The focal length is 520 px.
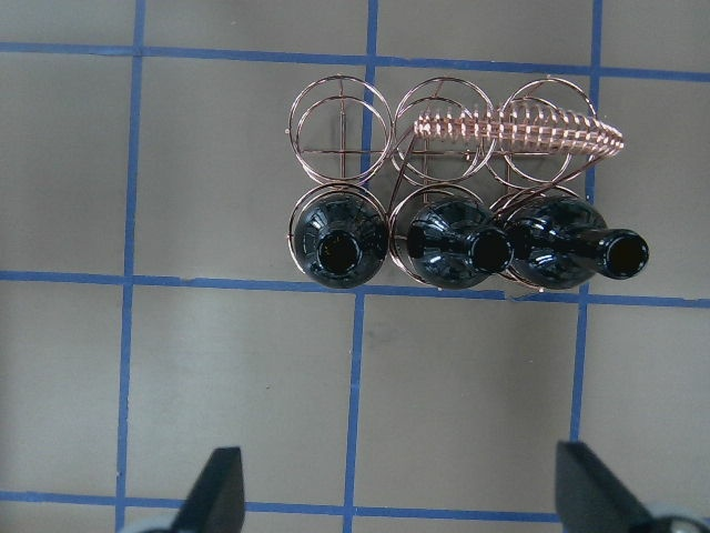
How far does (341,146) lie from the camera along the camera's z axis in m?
0.538

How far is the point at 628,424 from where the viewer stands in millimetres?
553

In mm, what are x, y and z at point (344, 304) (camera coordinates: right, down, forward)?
(-14, 40, 545)

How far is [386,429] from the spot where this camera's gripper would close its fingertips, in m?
0.407

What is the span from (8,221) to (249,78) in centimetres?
29.4

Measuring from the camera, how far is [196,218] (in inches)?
21.28

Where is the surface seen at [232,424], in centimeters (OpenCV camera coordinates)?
(-13.3, 16.8, 54.8)

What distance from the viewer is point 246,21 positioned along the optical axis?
53.3 centimetres

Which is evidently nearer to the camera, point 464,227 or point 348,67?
point 464,227

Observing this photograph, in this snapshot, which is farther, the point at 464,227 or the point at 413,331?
the point at 413,331

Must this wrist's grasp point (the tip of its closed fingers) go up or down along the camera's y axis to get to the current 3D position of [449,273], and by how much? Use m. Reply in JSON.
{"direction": "up", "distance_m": 0.052}

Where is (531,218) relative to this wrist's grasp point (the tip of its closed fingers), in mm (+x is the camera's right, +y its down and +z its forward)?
(120, -94, 230)

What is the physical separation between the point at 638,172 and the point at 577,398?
0.812ft

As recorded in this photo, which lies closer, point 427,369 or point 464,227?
point 464,227

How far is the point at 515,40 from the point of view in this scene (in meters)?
0.537

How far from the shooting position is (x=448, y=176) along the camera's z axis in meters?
0.543

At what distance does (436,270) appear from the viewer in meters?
0.377

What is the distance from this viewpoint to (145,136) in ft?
1.761

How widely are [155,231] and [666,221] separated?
1.767 ft

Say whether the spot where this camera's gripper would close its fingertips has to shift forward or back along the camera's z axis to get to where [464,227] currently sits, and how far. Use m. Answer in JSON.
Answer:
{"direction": "forward", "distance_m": 0.194}

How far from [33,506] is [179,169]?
1.293 ft

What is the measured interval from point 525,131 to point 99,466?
1.801 feet

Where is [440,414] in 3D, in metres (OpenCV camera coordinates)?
(0.089, 0.158, 0.550)

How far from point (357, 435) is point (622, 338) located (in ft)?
0.988

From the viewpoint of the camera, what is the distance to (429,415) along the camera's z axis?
1.805ft
